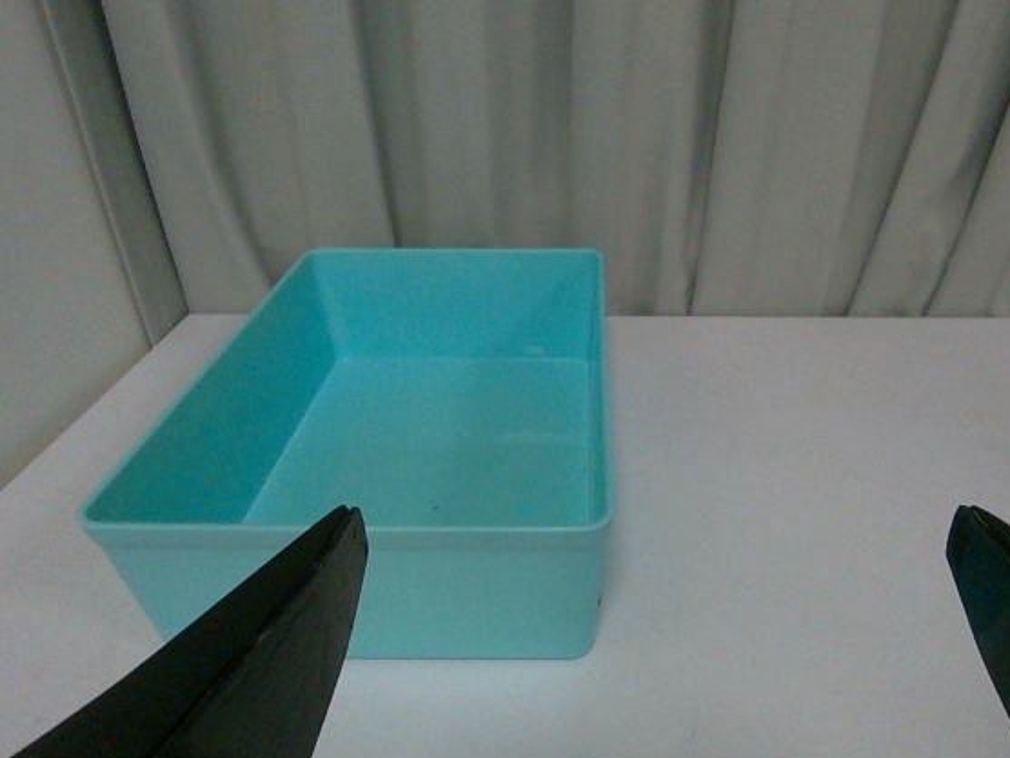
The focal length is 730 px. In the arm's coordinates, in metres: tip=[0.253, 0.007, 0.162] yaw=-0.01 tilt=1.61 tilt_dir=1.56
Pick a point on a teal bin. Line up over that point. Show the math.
Teal bin: pixel (464, 593)
Where the gripper would land: below the picture
Offset right in the picture ≈ -0.058 m
Offset up in the picture ≈ 0.163 m
Picture right, in the arm's axes = (cos(yaw), sin(yaw)) = (cos(-0.01), sin(-0.01)) = (1.000, -0.010)
Picture up, in the arm's axes = (-sin(yaw), cos(yaw)) = (0.010, 1.000)
Move = offset right · picture right + offset up · picture up = -0.058 · (1.000, -0.010) + 0.163 · (0.010, 1.000) = (-0.056, 0.164) m
Goal = tip + move = (0.253, 0.007) + (-0.056, 0.164) = (0.197, 0.171) m
Length of the move = √((-0.056)² + 0.164²) = 0.173 m
Already lined up (within 0.02 m)? 0.173 ≥ 0.02, so no
